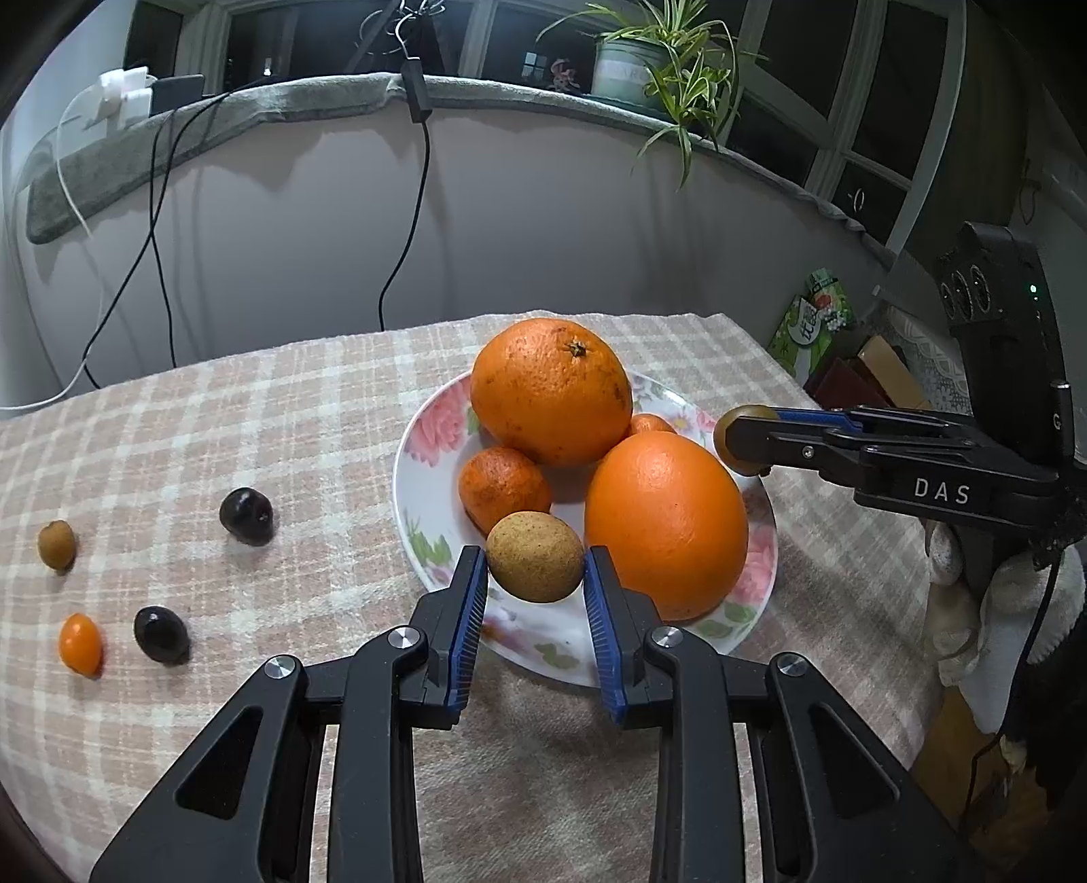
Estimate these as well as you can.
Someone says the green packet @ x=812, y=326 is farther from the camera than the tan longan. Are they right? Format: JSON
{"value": "yes"}

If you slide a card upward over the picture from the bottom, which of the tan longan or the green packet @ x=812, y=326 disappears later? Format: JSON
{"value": "the green packet"}

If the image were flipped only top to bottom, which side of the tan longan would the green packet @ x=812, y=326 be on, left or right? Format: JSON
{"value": "right"}

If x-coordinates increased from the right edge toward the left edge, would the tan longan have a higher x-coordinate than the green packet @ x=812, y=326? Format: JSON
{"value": "yes"}

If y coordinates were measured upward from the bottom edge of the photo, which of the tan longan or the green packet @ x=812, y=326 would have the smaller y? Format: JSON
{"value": "the tan longan"}

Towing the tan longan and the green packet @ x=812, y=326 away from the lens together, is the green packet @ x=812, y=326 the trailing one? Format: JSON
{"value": "no"}

